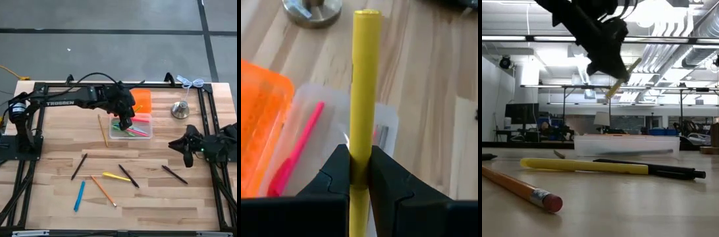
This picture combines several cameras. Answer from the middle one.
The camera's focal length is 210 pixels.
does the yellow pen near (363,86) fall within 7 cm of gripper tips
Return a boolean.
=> true
